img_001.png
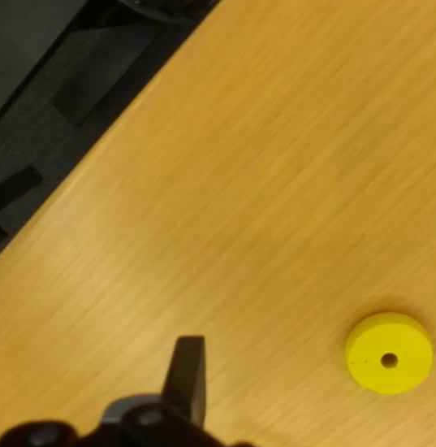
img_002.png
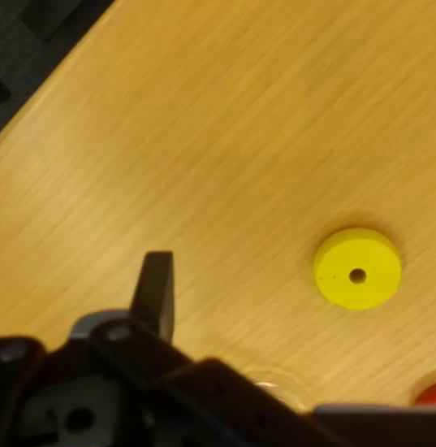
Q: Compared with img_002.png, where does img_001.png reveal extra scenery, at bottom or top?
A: top
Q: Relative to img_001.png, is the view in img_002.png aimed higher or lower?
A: lower
